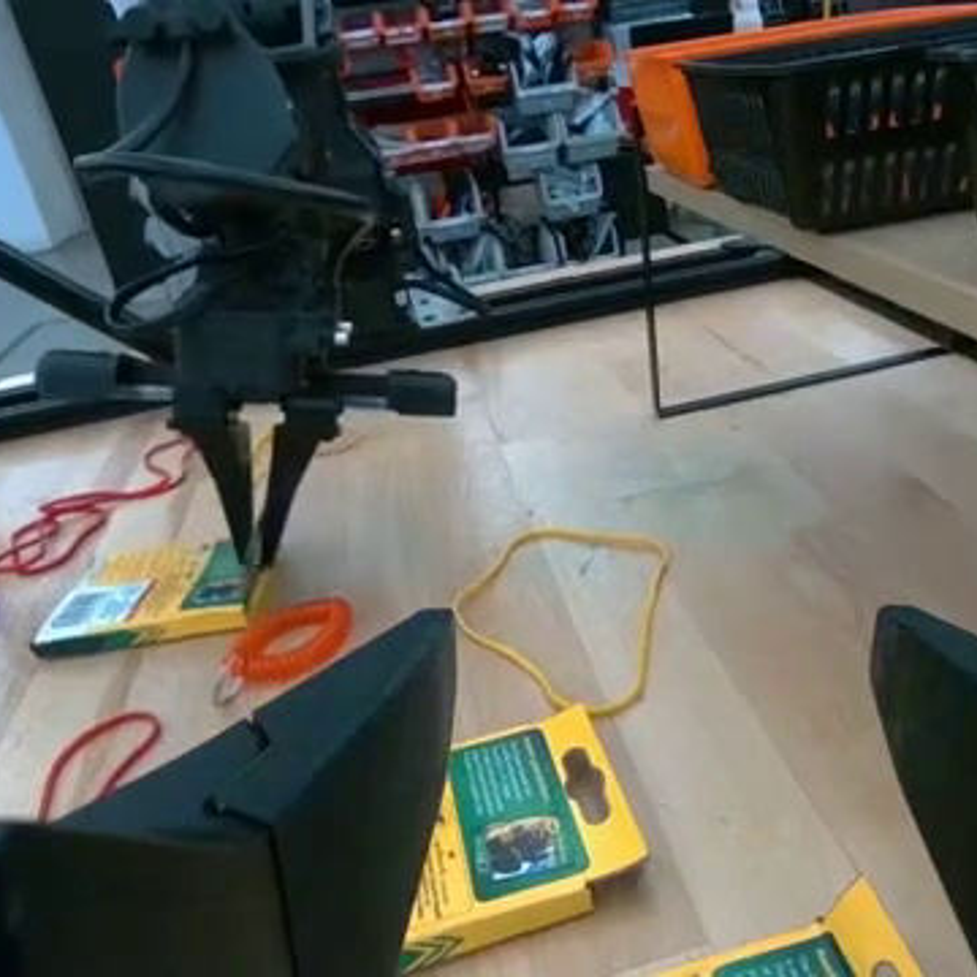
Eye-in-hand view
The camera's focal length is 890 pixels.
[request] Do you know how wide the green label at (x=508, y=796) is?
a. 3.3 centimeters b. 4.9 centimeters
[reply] a
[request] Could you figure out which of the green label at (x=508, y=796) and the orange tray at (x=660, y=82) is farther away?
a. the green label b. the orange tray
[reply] b
